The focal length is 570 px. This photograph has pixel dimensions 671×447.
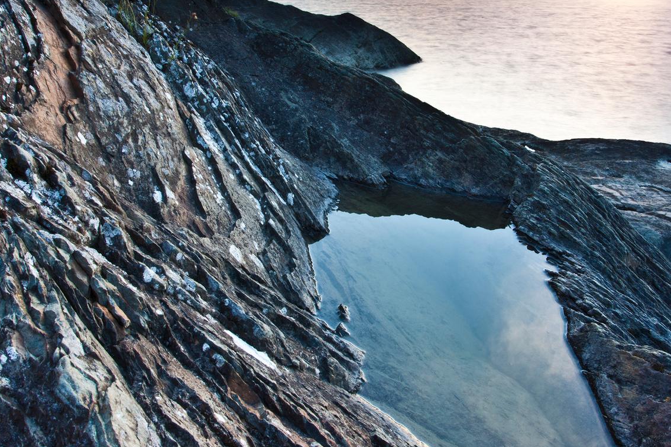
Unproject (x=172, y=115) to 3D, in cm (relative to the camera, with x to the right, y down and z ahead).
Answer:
(-259, -175, 910)

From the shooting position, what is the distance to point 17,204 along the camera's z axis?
4617 millimetres

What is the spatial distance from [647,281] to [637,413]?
444 centimetres

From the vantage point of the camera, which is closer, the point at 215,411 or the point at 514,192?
the point at 215,411

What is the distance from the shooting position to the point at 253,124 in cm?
1272

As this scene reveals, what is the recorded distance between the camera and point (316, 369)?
7142 millimetres

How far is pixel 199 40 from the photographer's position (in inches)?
629

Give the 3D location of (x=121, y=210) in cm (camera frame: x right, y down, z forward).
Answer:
(-228, -15, 615)

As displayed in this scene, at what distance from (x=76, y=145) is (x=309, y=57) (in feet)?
35.0

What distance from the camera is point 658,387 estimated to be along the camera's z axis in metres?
8.24

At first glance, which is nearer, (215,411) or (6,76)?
(215,411)

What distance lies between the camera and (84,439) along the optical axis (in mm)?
3608

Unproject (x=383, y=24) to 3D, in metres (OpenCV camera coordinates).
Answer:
(4.57, -18.75, 52.30)

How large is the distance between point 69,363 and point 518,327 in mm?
7761

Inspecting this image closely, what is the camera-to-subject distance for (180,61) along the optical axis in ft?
38.0

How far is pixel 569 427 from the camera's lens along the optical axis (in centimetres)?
817

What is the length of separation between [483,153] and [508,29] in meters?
42.9

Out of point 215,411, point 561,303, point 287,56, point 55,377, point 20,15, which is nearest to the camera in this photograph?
point 55,377

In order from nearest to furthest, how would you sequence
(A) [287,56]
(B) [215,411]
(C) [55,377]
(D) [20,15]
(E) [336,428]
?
(C) [55,377] → (B) [215,411] → (E) [336,428] → (D) [20,15] → (A) [287,56]

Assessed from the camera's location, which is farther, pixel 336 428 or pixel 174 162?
pixel 174 162

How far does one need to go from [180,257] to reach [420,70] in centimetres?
3362

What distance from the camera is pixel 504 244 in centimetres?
1244

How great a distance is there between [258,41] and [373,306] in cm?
1021
